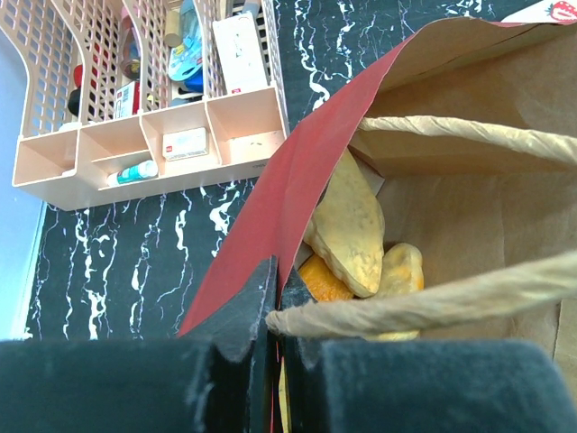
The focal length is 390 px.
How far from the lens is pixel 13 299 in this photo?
501 millimetres

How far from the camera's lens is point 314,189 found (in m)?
0.130

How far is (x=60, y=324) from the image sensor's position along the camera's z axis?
1.572ft

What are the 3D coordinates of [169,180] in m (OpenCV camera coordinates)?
(-0.148, -0.044, 0.482)

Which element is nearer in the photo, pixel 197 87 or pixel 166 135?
pixel 166 135

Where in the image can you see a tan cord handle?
[496, 280]

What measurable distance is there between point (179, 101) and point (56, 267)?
0.902ft

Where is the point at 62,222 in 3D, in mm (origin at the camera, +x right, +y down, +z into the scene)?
(-309, 8, 527)

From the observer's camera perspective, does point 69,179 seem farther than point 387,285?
Yes

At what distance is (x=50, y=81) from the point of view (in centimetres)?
53.6

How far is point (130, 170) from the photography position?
1.555ft

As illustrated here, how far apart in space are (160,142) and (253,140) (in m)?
0.119

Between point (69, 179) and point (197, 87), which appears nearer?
point (69, 179)

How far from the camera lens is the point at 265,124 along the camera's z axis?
0.497 meters

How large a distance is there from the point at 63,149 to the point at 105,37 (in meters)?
0.182

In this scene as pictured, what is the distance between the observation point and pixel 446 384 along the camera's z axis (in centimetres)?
3.1

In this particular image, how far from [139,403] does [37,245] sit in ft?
1.947

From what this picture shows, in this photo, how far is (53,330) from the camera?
1.567 feet
